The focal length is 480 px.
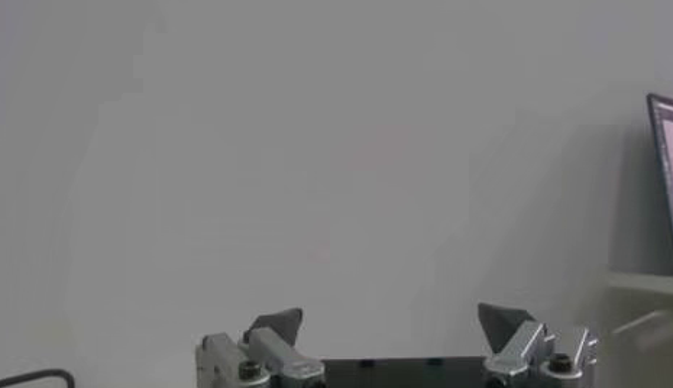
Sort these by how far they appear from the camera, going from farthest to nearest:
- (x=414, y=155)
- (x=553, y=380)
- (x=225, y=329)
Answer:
(x=414, y=155)
(x=225, y=329)
(x=553, y=380)

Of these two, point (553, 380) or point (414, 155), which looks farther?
point (414, 155)

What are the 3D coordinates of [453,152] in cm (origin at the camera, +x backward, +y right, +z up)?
(-62.1, 15.5, 5.4)

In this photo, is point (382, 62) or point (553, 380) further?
point (382, 62)

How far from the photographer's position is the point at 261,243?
0.564m

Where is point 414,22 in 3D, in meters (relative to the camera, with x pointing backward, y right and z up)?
(-0.629, 0.104, 0.225)

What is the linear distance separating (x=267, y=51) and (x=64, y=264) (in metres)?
0.326

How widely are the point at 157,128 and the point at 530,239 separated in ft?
1.602

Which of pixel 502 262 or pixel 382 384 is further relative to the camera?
pixel 502 262

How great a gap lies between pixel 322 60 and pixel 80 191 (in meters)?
0.312

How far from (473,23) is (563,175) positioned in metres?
0.245

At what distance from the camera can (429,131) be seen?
617 millimetres

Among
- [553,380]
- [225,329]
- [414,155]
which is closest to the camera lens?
[553,380]

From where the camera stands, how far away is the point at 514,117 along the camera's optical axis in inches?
25.30

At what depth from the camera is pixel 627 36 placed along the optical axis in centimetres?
69.4

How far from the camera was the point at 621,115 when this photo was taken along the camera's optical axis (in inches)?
26.66

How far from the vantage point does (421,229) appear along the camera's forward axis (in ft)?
1.971

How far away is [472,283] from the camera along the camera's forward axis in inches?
23.79

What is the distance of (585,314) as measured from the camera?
0.627 metres

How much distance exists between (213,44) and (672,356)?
65.3cm

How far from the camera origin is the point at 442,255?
602 mm

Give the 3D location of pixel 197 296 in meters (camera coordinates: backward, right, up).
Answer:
(-0.544, -0.154, -0.114)

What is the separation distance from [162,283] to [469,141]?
1.359 feet
